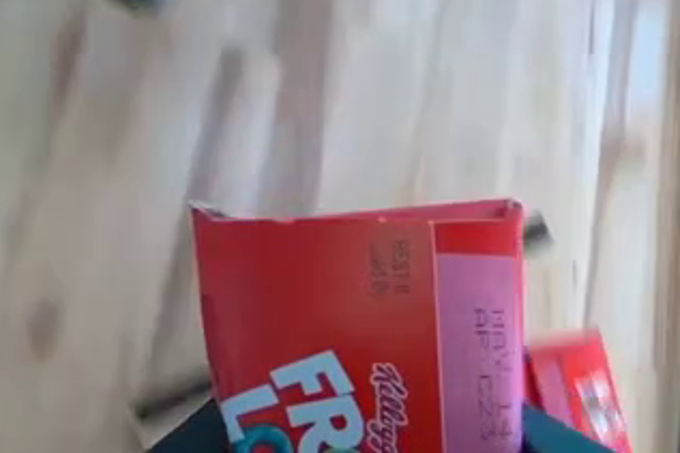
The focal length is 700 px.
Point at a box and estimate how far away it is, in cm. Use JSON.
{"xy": [363, 303], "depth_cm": 8.3}
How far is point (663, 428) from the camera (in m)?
0.539
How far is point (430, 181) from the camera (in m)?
0.521
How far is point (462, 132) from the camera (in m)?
0.536
